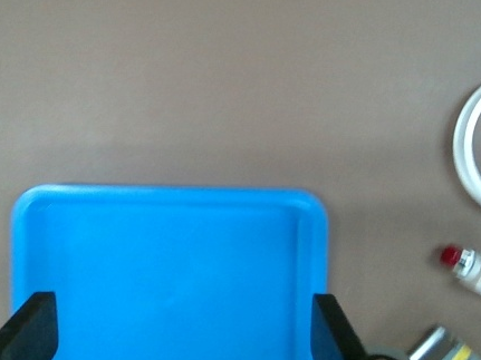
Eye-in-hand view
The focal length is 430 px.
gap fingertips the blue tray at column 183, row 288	32.9 centimeters
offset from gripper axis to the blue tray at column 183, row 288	2.1 centimeters to the left, 11.5 centimeters down
